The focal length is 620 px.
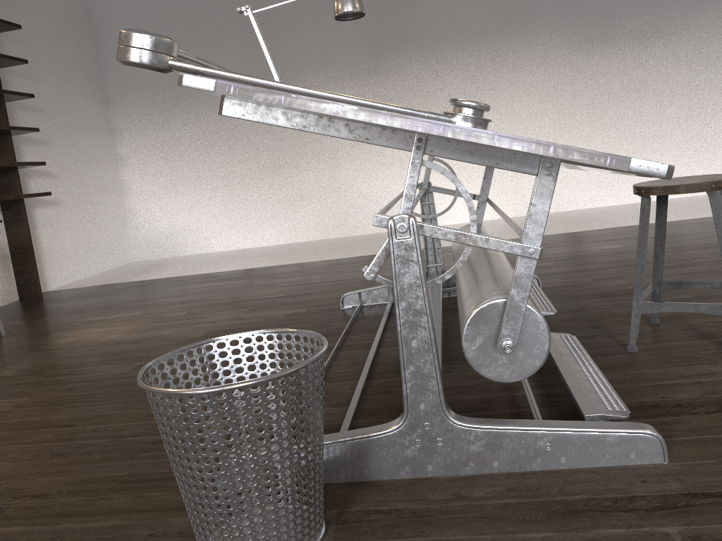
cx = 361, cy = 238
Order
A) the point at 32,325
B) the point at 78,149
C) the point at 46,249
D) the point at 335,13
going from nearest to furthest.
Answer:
the point at 335,13 < the point at 32,325 < the point at 46,249 < the point at 78,149

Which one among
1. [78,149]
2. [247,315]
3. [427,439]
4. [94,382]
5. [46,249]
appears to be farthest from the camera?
[78,149]

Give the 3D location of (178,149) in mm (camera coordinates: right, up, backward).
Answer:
(-1931, 932, -6590)

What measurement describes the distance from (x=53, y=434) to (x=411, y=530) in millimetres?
1290

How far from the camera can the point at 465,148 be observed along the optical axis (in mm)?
1336

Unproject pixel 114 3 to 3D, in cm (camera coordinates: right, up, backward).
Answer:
(-255, 243, -647)

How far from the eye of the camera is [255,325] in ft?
9.89

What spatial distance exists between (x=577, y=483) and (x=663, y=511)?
6.7 inches

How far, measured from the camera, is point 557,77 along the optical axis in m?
6.00

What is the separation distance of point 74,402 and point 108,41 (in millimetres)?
5320

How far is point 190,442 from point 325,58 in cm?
549

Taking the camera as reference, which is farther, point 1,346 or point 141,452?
point 1,346

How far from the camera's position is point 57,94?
5.81 meters

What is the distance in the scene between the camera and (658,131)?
5.95 m

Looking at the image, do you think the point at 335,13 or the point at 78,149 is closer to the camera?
the point at 335,13

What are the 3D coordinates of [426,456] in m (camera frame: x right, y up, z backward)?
(0.14, -0.48, -1.36)

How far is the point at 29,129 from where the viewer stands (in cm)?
494

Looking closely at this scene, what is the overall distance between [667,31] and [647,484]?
18.6ft

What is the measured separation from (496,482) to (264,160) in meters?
5.49

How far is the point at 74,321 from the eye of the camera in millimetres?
3749

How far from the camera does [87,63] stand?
6.38 meters

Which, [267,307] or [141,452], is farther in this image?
[267,307]

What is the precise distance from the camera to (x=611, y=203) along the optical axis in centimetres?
609
